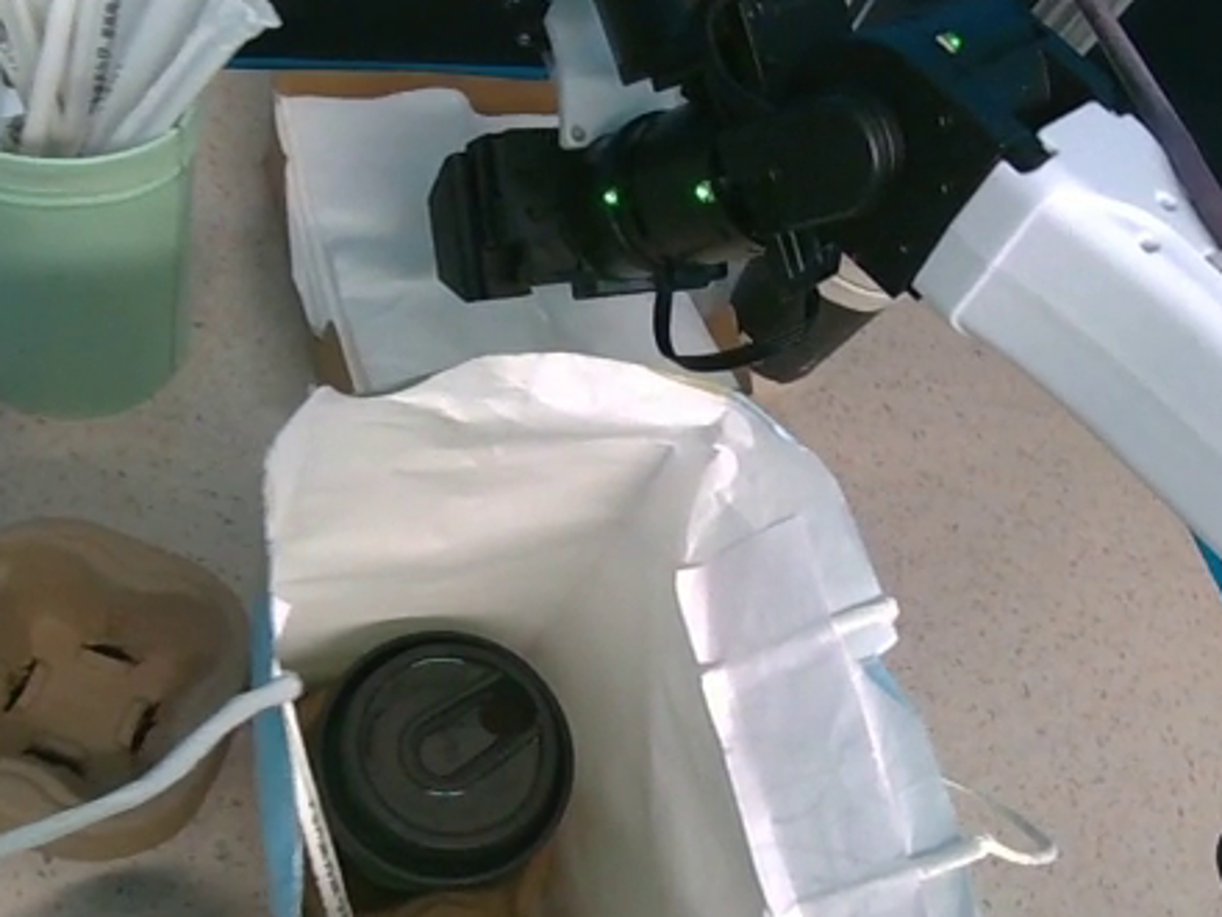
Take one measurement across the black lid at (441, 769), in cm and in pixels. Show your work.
Real size ≈ 8.4 cm
Edge pixels: (441, 634), (441, 887)
Apparent size = 887 - 634 = 253 px
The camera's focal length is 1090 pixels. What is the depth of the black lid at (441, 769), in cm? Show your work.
Distance from the camera = focal length * real size / apparent size = 1090 * 8.4 / 253 = 36.2 cm
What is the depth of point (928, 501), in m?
0.658
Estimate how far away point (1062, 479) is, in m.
0.710
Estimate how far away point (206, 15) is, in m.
0.352
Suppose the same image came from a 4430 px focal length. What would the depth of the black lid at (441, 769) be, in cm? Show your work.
Distance from the camera = focal length * real size / apparent size = 4430 * 8.4 / 253 = 147.1 cm
